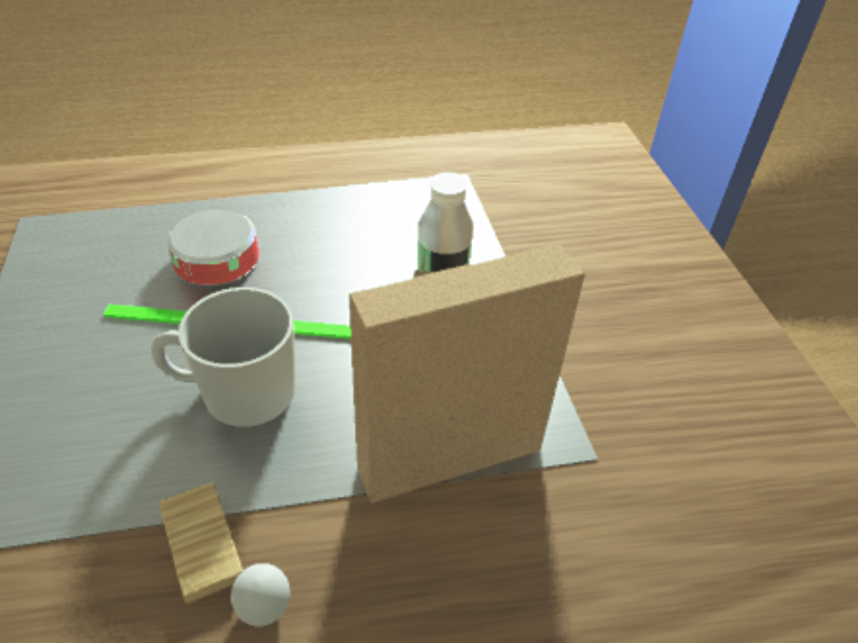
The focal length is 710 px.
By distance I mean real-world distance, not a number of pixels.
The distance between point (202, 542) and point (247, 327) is 18 centimetres.
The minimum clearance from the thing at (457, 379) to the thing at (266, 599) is 8 centimetres.
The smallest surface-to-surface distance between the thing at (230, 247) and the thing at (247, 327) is 10 centimetres.
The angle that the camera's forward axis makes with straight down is 46 degrees.
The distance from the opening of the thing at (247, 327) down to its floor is 7 centimetres.
